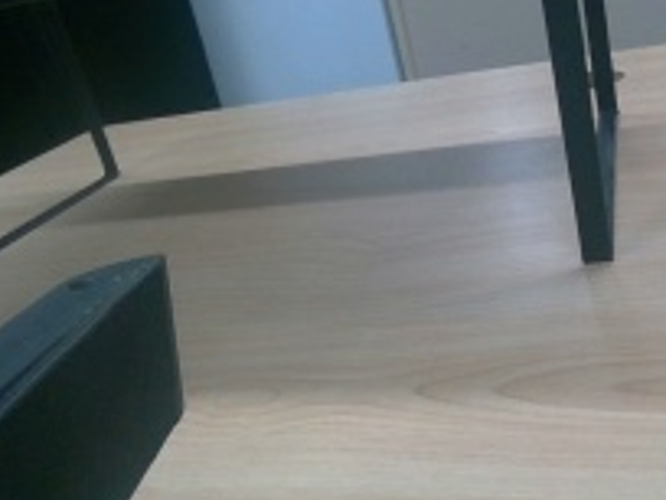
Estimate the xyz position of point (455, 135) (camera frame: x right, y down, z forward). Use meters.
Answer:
(0.081, -0.075, 0.459)

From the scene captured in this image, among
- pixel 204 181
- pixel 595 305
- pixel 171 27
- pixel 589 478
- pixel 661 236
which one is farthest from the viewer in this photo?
pixel 171 27

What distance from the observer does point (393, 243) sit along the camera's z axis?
1.072ft

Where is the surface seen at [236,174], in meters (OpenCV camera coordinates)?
(-0.063, -0.051, 0.498)

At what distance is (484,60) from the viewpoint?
1690 mm

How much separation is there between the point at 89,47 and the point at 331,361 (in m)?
1.677

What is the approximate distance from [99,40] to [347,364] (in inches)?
66.04

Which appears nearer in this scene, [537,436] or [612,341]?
[537,436]

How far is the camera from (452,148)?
17.17 inches

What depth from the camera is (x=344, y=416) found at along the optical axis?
0.219 meters

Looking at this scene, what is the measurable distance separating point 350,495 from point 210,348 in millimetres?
110

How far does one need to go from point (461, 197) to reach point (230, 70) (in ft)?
5.533

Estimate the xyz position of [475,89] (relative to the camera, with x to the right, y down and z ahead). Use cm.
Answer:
(11.5, -12.9, 56.0)

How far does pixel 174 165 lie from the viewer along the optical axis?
56.6cm

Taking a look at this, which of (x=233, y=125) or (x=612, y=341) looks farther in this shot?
(x=233, y=125)

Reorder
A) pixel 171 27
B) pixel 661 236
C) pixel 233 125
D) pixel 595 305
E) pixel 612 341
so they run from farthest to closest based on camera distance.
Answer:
pixel 171 27 → pixel 233 125 → pixel 661 236 → pixel 595 305 → pixel 612 341

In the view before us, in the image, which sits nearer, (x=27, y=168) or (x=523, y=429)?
(x=523, y=429)

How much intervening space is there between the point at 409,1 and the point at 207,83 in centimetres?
53.0

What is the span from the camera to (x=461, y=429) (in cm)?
19.7

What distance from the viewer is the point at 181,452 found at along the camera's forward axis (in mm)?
226

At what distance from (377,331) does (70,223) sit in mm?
298

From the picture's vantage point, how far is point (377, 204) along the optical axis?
0.377 m

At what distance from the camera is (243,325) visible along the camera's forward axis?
293 mm
